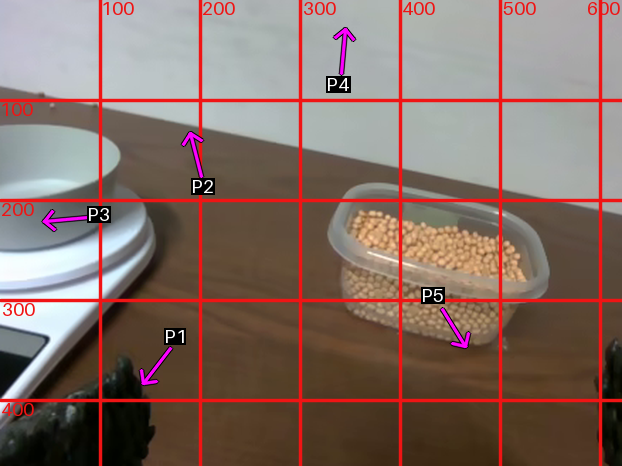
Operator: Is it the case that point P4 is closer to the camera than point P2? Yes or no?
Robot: yes
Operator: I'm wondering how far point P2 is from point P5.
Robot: 44.3cm
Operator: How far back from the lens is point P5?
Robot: 33.3cm
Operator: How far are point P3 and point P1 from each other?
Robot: 11.8cm
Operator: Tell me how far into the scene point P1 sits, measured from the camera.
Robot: 28.7cm
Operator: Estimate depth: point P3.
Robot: 30.5cm
